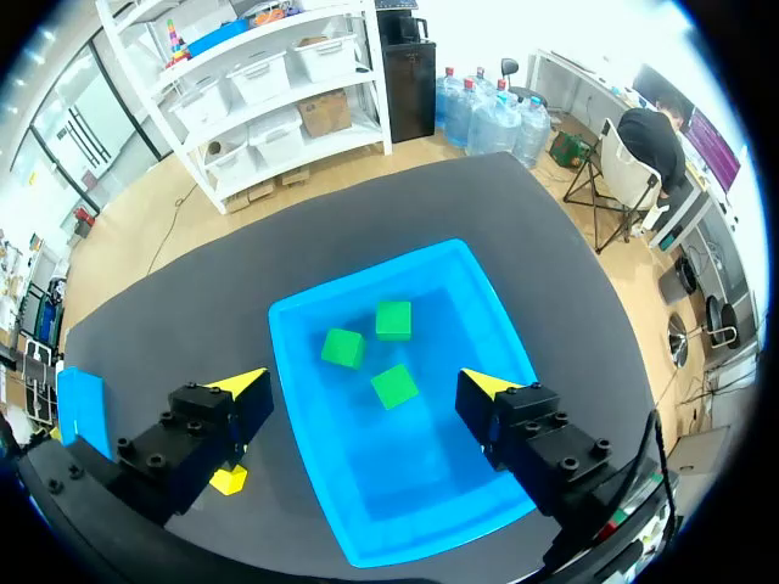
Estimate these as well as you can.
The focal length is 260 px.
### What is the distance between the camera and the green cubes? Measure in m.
about 0.19 meters

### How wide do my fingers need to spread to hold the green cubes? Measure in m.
about 0.03 meters

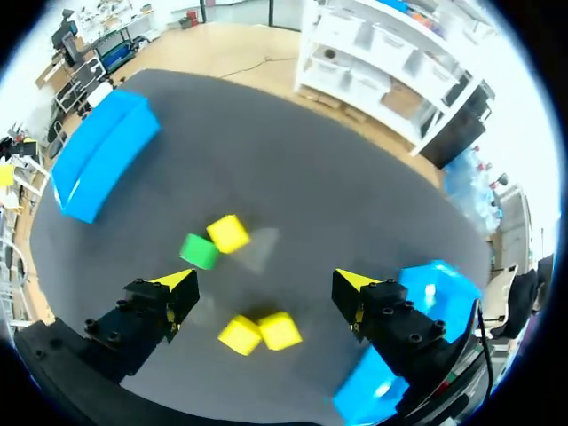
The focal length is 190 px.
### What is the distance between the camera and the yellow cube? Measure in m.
about 0.19 meters

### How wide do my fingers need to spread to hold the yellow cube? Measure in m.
about 0.03 meters

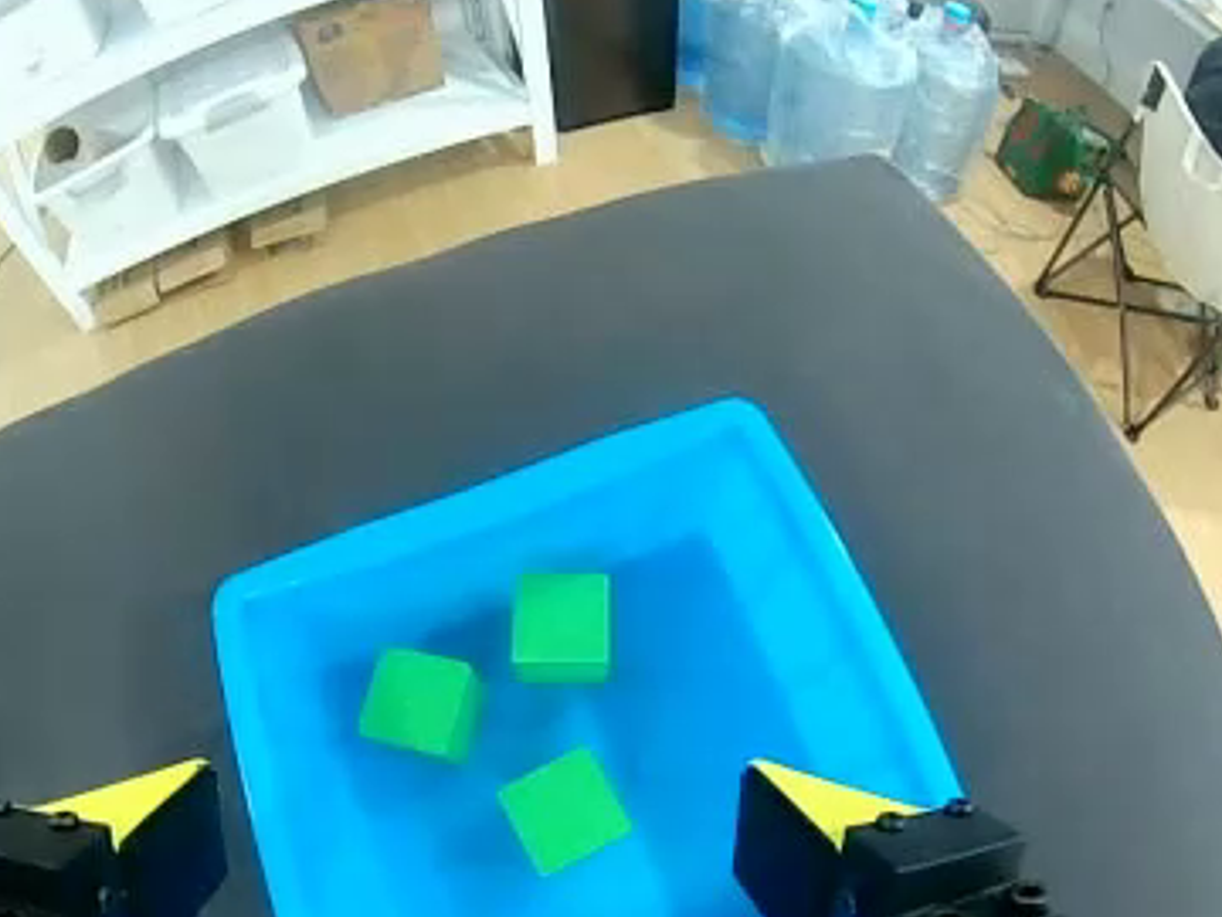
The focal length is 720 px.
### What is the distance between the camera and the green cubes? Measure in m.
about 0.21 meters

